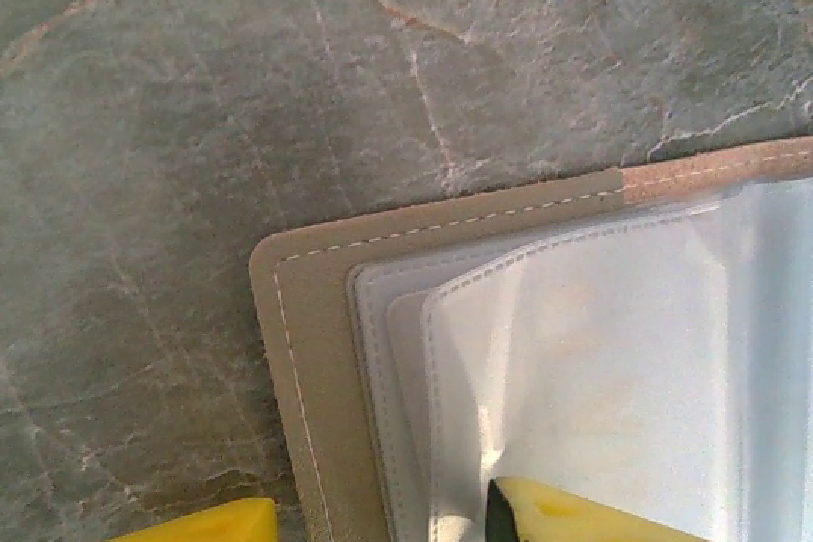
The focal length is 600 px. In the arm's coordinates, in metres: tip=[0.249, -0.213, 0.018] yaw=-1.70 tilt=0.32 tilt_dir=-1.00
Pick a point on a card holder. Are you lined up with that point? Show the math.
Card holder: at (655, 363)
Where the gripper would land: (369, 482)
Offset right in the picture ≈ 0.049 m
Offset up in the picture ≈ 0.018 m
Picture right, in the arm's axes = (cos(yaw), sin(yaw)) = (cos(-1.70), sin(-1.70)) = (-0.129, -0.992)
Picture up, in the arm's axes = (-sin(yaw), cos(yaw)) = (0.992, -0.129)
Move = offset right × picture right + offset up × picture up = 0.049 × (-0.129, -0.992) + 0.018 × (0.992, -0.129) = (0.012, -0.051) m
New position = tip + move = (0.249, -0.213) + (0.012, -0.051) = (0.261, -0.264) m
Distance to move = √(0.012² + (-0.051)²) = 0.052 m
Lined up (within 0.02 m)? 0.052 ≥ 0.02, so no
